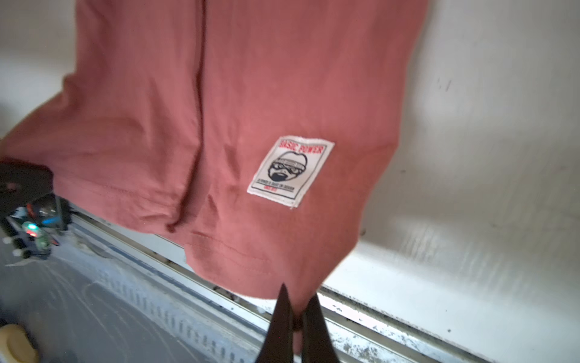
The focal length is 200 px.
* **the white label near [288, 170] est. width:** 3 cm
